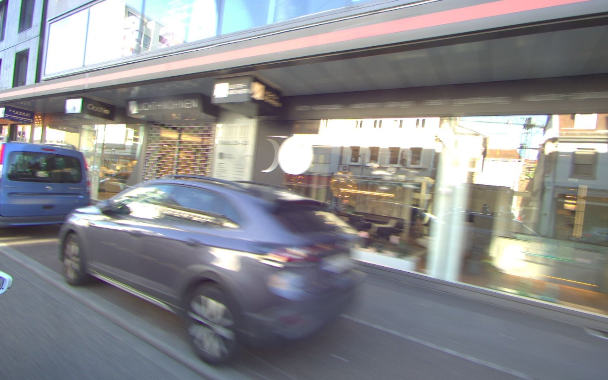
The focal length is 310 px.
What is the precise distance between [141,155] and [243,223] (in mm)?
9178

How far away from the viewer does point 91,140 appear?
41.9ft

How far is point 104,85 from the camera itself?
827cm

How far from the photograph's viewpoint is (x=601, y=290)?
21.4 ft

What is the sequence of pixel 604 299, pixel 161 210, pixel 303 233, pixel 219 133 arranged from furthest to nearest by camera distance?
pixel 219 133 > pixel 604 299 > pixel 161 210 > pixel 303 233

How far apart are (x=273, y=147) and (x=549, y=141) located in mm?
5982

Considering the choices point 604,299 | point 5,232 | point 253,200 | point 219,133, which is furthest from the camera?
point 219,133

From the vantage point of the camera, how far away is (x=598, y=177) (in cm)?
864

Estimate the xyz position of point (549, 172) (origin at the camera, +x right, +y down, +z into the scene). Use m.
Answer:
(7.22, -0.73, 9.25)

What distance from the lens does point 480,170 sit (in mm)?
12491

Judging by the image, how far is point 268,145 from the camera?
748cm

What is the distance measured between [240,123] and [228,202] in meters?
5.48

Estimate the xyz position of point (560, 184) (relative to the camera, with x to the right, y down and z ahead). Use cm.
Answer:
(704, -37, 863)

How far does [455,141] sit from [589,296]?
4.09m

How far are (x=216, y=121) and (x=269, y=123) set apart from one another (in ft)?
5.99

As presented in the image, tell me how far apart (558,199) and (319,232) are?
29.7 ft

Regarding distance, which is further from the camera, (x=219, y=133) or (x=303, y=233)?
(x=219, y=133)

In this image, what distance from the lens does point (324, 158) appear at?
13.0 metres

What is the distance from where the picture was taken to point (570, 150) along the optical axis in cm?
728

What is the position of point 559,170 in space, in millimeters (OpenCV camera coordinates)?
(7412, -780, 9121)

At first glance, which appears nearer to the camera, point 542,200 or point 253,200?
point 253,200

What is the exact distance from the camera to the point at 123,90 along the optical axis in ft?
27.4

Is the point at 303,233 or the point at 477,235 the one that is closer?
the point at 303,233
